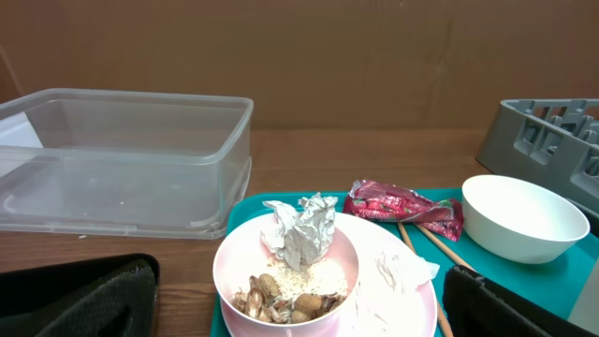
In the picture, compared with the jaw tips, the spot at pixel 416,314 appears lower.
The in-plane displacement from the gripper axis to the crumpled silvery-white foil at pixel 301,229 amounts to 2mm right and 84mm down.
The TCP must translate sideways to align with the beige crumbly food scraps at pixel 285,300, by 11mm left.
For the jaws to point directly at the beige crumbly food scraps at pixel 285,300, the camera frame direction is down.
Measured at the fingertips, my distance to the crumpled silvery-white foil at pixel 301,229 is 158mm.
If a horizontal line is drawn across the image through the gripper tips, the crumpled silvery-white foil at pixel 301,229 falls above it.
